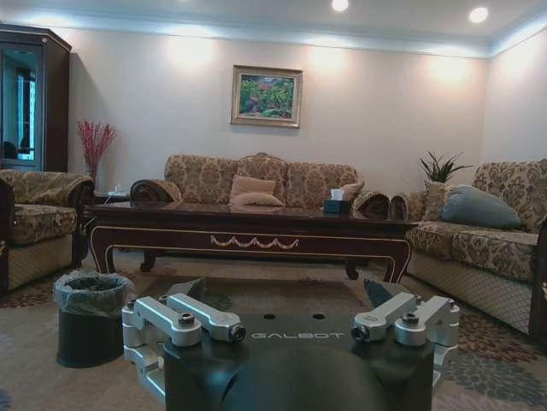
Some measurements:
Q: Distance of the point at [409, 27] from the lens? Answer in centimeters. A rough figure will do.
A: 374
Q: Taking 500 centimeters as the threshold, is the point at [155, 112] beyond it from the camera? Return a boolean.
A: false
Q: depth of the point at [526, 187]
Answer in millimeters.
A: 2268
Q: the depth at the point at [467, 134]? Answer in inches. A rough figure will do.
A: 156
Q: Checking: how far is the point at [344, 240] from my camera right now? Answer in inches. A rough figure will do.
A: 69
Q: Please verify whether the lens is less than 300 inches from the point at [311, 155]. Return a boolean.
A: true
